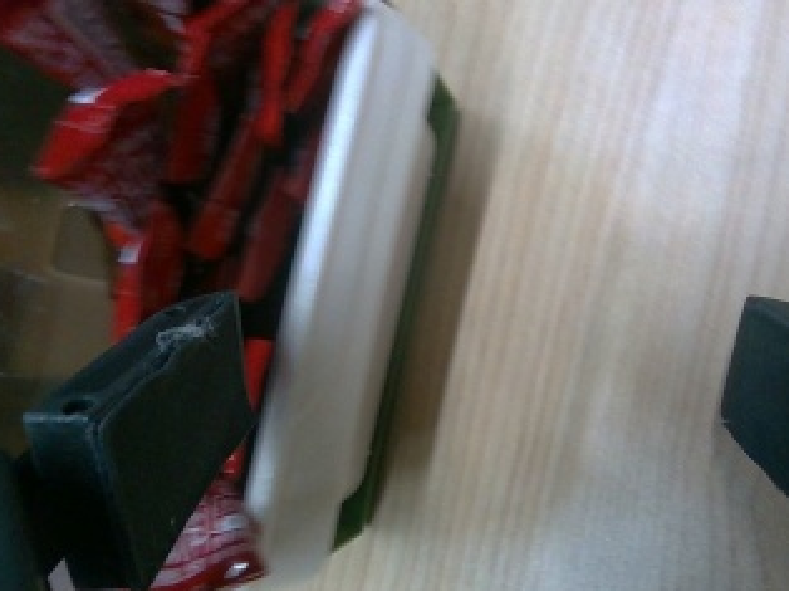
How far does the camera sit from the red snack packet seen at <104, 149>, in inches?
3.4

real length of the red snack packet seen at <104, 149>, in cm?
2.5

